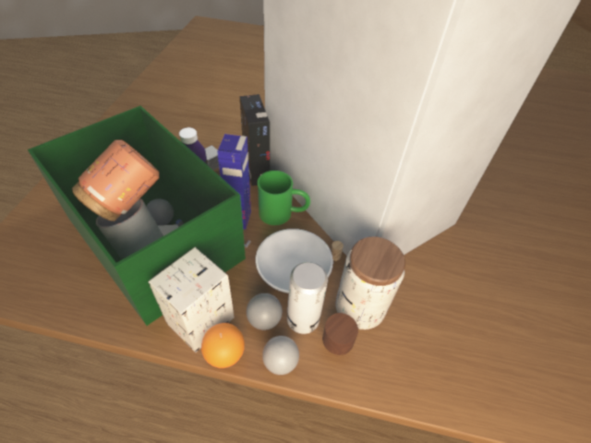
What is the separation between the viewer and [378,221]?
0.607 m

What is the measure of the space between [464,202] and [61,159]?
2.406ft

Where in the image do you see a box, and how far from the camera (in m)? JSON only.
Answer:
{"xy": [256, 135], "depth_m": 0.745}

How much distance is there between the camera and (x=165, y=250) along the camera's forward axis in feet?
1.805

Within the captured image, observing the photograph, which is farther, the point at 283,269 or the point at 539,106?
the point at 539,106

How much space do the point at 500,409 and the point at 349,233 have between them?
1.139ft

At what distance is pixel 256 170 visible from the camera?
32.00 inches

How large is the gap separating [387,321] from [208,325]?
0.958ft

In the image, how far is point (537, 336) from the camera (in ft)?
2.137

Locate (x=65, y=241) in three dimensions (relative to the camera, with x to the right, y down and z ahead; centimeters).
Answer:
(-42.7, 3.7, 72.8)

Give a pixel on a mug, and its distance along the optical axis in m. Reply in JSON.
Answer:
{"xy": [278, 204], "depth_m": 0.732}

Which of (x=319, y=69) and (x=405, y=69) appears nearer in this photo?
(x=405, y=69)

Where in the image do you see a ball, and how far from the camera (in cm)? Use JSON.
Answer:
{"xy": [264, 311], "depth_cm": 59.8}

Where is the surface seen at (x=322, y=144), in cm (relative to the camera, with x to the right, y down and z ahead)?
(4.5, -12.8, 65.1)

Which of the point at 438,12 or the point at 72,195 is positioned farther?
the point at 72,195

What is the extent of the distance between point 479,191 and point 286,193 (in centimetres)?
44.9

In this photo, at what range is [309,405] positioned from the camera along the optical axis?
1367 mm

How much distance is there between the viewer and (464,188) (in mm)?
692

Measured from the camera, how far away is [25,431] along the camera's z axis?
127.4 cm

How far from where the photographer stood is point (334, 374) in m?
0.595
